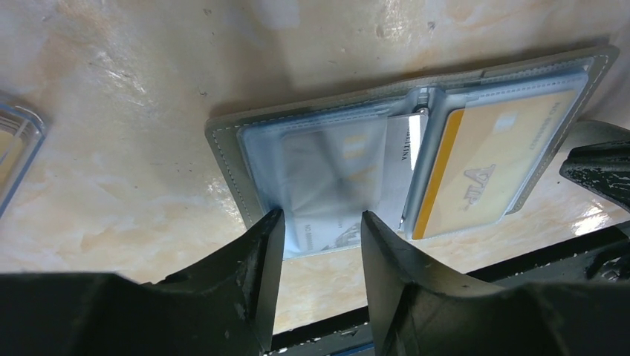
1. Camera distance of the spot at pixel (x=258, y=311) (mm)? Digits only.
88
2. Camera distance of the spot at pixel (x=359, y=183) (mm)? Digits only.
146
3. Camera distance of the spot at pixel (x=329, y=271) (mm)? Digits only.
213
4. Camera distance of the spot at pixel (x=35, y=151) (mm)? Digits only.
107
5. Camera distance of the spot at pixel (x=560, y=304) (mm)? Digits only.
31
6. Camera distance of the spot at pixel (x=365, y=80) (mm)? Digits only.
115
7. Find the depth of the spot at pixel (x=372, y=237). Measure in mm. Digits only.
107
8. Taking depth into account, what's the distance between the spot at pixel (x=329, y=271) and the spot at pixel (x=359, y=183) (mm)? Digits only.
90
